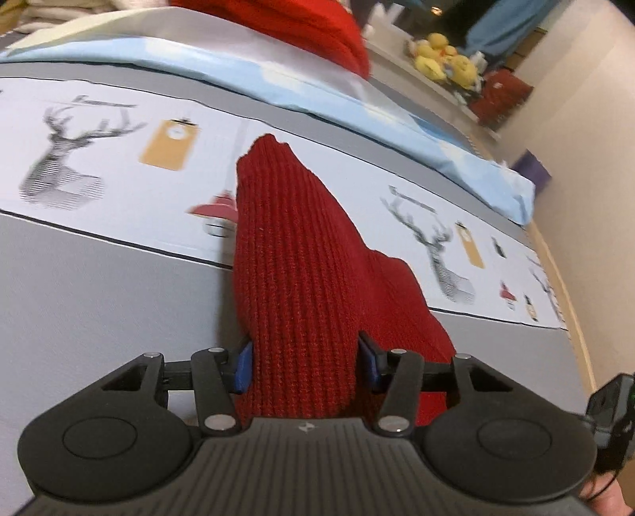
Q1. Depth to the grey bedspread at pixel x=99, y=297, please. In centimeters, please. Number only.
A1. 22.2

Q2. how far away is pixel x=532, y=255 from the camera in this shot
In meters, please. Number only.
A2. 0.846

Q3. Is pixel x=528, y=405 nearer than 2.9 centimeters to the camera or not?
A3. No.

